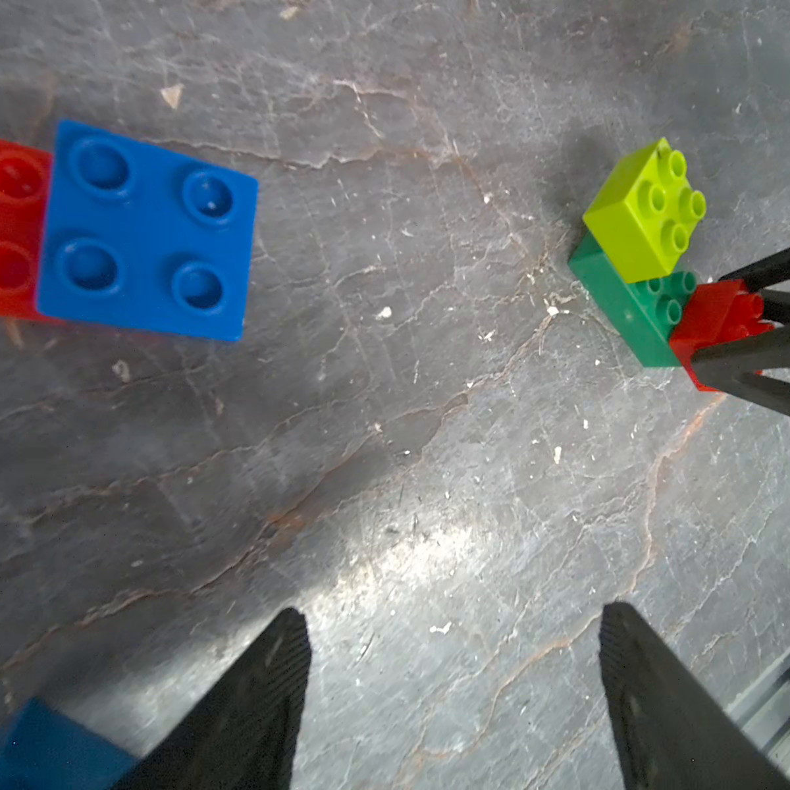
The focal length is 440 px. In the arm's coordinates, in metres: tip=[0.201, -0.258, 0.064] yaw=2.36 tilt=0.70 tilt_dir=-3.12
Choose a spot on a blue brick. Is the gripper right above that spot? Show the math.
Blue brick: pixel (145, 232)
Where the gripper would land: (367, 555)
Gap right in the picture ≈ -0.056 m
Gap up in the picture ≈ 0.076 m
Picture right, in the arm's axes = (cos(yaw), sin(yaw)) = (cos(2.36), sin(2.36)) = (-0.710, 0.704)
Picture up, in the arm's axes = (-sin(yaw), cos(yaw)) = (-0.704, -0.710)
Move = gap right × picture right + gap up × picture up = -0.056 × (-0.710, 0.704) + 0.076 × (-0.704, -0.710) = (-0.014, -0.093) m
Goal = tip + move = (0.201, -0.258) + (-0.014, -0.093) = (0.187, -0.351) m
Length of the move = √((-0.014)² + (-0.093)²) = 0.094 m
Lined up (within 0.02 m)? 0.094 ≥ 0.02, so no
